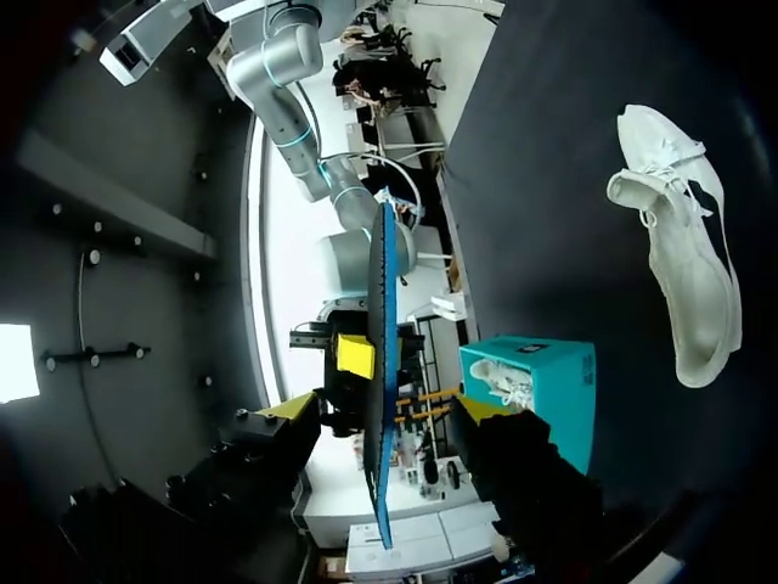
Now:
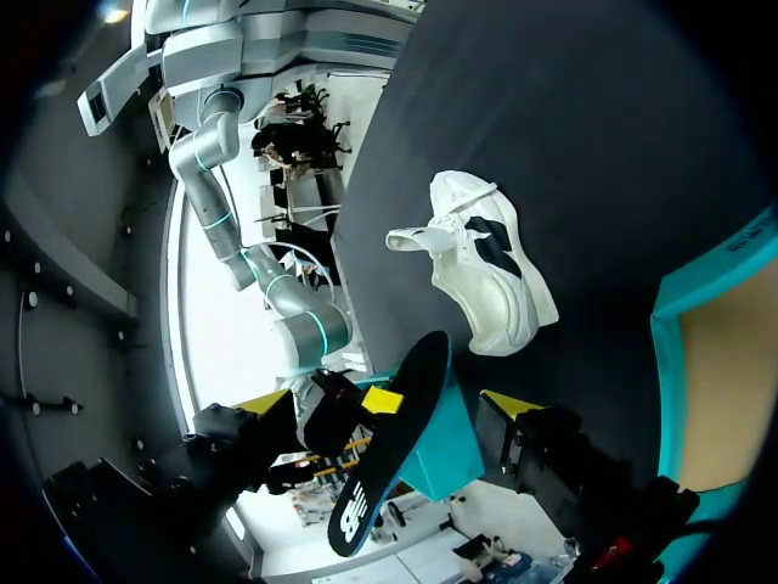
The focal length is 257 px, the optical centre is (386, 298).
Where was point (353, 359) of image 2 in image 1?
[441, 305]
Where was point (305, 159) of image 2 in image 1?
[395, 96]
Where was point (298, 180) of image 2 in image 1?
[388, 118]
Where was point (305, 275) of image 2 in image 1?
[398, 214]
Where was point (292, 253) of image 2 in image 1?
[386, 190]
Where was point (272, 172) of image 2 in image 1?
[359, 109]
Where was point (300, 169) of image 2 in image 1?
[390, 106]
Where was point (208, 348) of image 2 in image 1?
[290, 285]
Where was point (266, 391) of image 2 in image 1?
hidden
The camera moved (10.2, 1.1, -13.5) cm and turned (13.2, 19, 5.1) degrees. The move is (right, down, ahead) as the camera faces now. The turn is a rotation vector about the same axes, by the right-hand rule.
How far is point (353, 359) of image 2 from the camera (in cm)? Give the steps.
Match in image 1: (441, 305)
Lens distortion: small
Corrected for the turn = (441, 305) rotated by (-13.2, -19, -5.1) degrees = (358, 364)
Parallax in x = 358 − 353 = 5 px, too small to triangulate
Depth ≈ 284.1 cm
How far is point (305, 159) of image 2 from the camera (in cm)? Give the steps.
Match in image 1: (395, 96)
Lens distortion: too large to triangulate
Depth ≈ 294.4 cm
